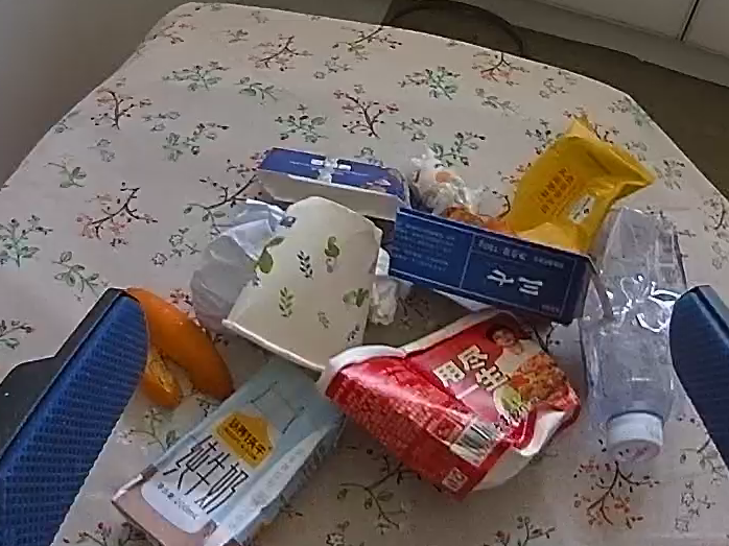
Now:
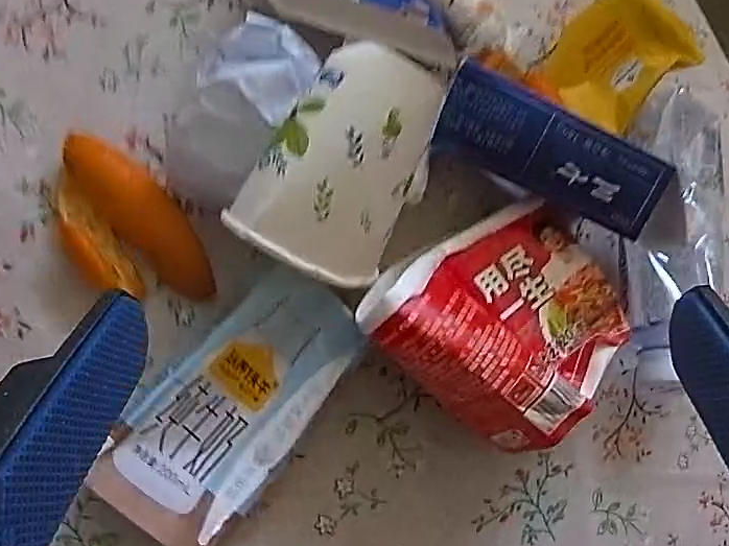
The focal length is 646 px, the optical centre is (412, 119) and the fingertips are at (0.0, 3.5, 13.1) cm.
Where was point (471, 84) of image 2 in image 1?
[408, 223]
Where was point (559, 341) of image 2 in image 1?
[512, 414]
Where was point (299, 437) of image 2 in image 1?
[287, 488]
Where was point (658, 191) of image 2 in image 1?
[577, 280]
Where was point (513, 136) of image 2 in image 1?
[447, 257]
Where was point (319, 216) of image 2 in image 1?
[284, 313]
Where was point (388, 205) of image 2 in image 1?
[343, 310]
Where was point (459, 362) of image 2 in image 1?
[390, 408]
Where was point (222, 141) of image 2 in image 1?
[226, 278]
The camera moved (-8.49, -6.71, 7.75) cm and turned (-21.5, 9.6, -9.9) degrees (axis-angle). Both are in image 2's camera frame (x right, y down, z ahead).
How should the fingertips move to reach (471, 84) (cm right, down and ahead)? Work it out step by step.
Same point in image 1: (408, 223)
Lens distortion: small
Corrected for the turn = (408, 223) rotated by (21.5, -9.6, 9.9) degrees = (300, -34)
Disparity in x = 300 - 471 = -171 px
Pixels from centre = 300 - 412 = -112 px
Depth = (focal length × move right - pixels from centre × move ahead) / disparity = (646 × (-8.49) - (-112) × 7.75) / (-171) = (-5484.54 - (-868)) / (-171) = -4616.54 / (-171) = 27.0 cm
Right of the camera = (x - centre x) × depth / focal length = (471 - 412) × 27.0 / 646 = 2.5 cm
Down from the camera = (y - centre y) × depth / focal length = (84 - 119) × 27.0 / 646 = -1.5 cm
From the fingertips = (right, down, depth) - fingertips = (2.5, -1.5, 27.0) - (0.0, 3.5, 13.1) = (2.5, -5.0, 13.9) cm
Is that point where the fingertips would close? no
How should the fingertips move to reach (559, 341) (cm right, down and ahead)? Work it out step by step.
Same point in image 1: (512, 414)
Lens distortion: significant, but it mostly cancels in the depth
Corrected for the turn = (512, 414) rotated by (21.5, -9.6, 9.9) degrees = (371, 155)
Disparity in x = 371 - 559 = -188 px
Pixels from centre = 371 - 412 = -41 px
Depth = (focal length × move right - pixels from centre × move ahead) / disparity = (646 × (-8.49) - (-41) × 7.75) / (-188) = (-5484.54 - (-317.75)) / (-188) = -5166.79 / (-188) = 27.5 cm
Right of the camera ≈ 6.6 cm
Down from the camera ≈ 10.1 cm
From the fingertips = (right, down, depth) - fingertips = (6.6, 10.1, 27.5) - (0.0, 3.5, 13.1) = (6.6, 6.6, 14.4) cm
Is that point where the fingertips would close? no
